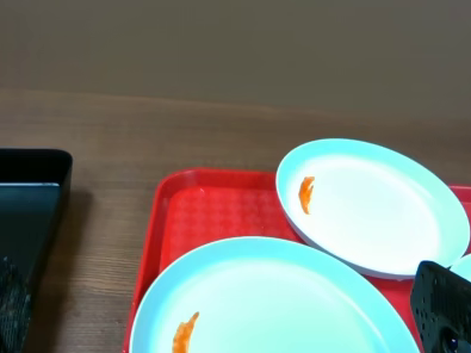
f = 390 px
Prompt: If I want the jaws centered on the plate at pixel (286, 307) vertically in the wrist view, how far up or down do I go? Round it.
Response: Down 0.16 meters

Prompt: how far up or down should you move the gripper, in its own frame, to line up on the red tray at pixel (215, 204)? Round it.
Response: Down 0.15 meters

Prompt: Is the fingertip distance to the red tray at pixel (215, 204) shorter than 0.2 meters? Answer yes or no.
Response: No

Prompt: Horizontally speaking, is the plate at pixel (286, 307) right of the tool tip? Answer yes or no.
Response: Yes

